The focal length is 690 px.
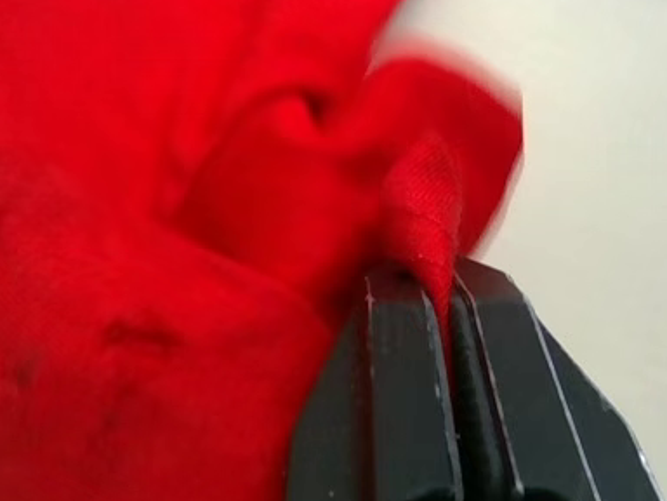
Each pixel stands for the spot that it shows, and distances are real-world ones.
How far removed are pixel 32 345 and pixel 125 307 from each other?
1.2cm

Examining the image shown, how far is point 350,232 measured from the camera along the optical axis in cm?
9.2

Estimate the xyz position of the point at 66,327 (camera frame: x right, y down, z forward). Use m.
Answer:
(-0.032, 0.009, 0.084)

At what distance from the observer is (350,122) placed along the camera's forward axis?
0.112 metres

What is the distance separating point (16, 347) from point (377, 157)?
5.6cm

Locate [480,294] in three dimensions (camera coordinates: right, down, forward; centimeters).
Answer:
(1.6, 0.5, 7.6)

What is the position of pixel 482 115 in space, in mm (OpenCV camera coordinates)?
(26, -23, 117)

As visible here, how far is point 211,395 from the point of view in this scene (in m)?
0.078

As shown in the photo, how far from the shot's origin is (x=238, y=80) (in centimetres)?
13.0

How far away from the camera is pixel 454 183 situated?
9.2cm

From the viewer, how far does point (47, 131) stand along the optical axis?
0.388ft

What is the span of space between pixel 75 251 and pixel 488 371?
0.182ft

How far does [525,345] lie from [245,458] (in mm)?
31

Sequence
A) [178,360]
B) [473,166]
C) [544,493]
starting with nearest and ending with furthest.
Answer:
[544,493] < [178,360] < [473,166]

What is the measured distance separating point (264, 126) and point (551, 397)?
2.82 inches

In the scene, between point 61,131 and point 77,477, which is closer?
point 77,477

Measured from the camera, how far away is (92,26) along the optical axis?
0.137m

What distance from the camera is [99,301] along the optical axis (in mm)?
86

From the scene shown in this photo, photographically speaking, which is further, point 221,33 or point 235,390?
point 221,33

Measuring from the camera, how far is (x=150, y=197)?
0.114 meters

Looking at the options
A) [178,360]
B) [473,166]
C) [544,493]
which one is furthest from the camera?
[473,166]

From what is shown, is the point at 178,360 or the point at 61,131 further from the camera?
the point at 61,131
